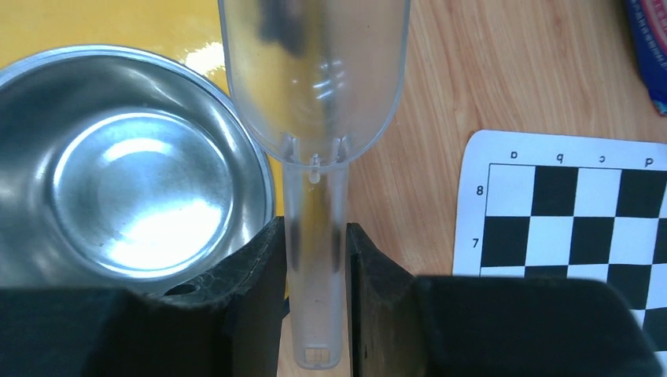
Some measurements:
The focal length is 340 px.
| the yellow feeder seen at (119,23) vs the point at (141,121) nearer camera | the yellow feeder seen at (119,23) |
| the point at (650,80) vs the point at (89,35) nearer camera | the point at (89,35) |
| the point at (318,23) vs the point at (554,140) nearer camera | the point at (318,23) |
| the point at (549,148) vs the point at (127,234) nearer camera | the point at (127,234) |
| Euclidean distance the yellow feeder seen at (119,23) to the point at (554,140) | 10.7 inches |
